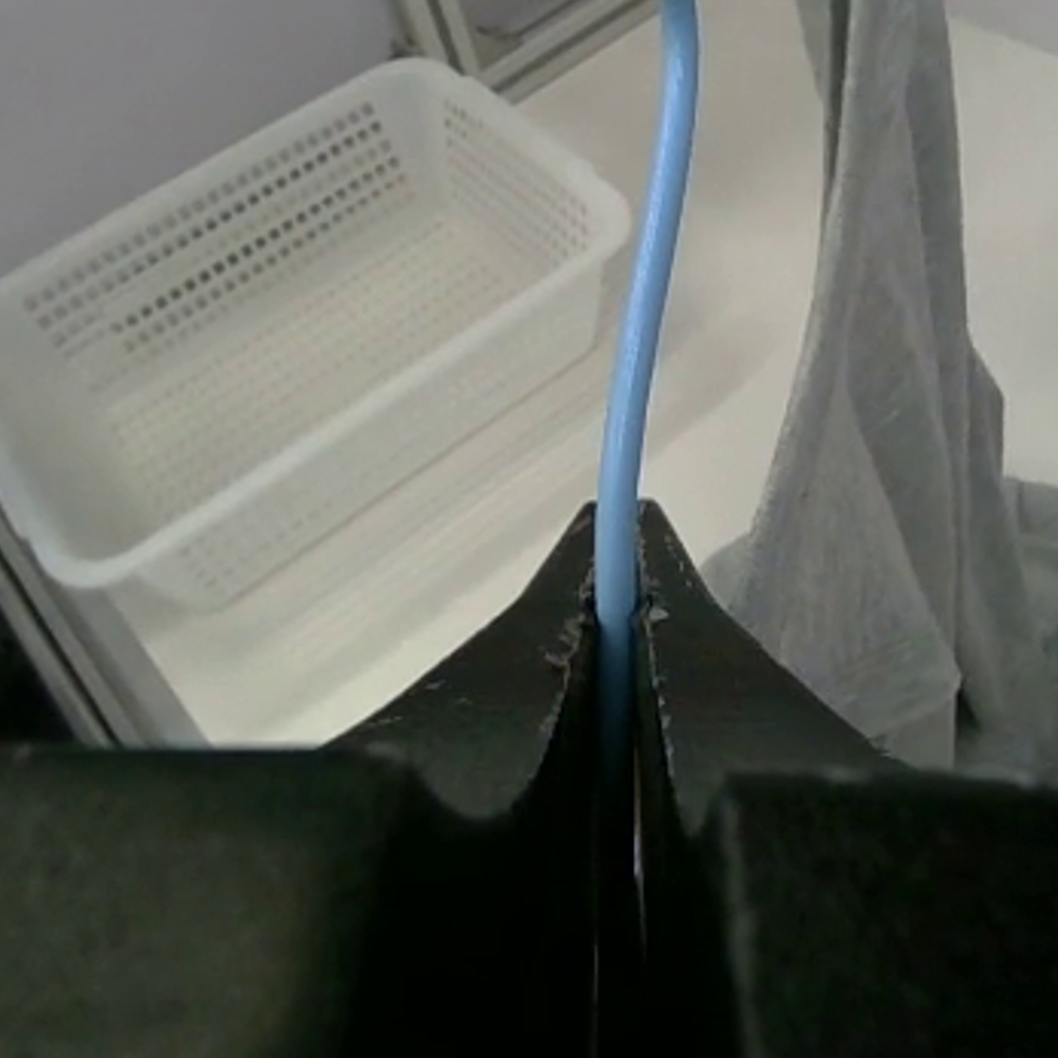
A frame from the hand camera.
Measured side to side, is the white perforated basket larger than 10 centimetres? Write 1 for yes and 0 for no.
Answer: 1
